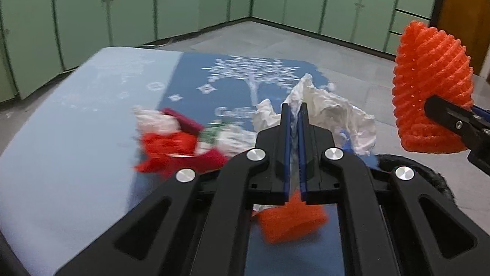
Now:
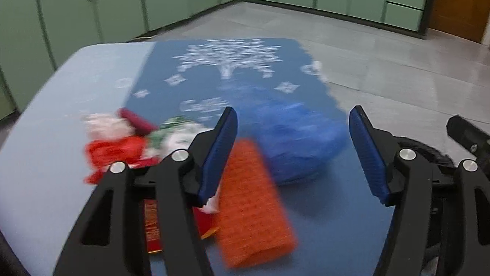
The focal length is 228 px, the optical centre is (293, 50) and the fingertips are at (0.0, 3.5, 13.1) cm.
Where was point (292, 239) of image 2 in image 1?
[325, 215]
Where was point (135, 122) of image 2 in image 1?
[183, 120]
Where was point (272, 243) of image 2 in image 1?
[308, 218]
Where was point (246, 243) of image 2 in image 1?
[287, 220]
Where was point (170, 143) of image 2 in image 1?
[222, 139]
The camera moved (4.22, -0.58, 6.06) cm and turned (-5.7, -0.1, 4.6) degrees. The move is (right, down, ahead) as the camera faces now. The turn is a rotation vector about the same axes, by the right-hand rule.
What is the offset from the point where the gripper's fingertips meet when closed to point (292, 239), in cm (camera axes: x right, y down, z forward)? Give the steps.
Same point in image 1: (325, 215)
Lens distortion: too large to triangulate
Estimated depth: about 12.9 cm
Right of the camera: about -0.1 cm
Down from the camera: about 14.4 cm
Offset = (right, down, depth) - fingertips = (-0.1, 14.4, 12.9) - (0.0, 3.5, 13.1) = (-0.1, 10.9, -0.2) cm
Between the fingers? no
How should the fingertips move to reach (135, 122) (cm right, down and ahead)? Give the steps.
Same point in image 1: (183, 120)
Lens distortion: too large to triangulate
Estimated depth: about 19.5 cm
Right of the camera: about -17.2 cm
Down from the camera: about 7.8 cm
Offset = (right, down, depth) - fingertips = (-17.2, 7.8, 19.5) - (0.0, 3.5, 13.1) = (-17.2, 4.3, 6.4) cm
Between the fingers? no
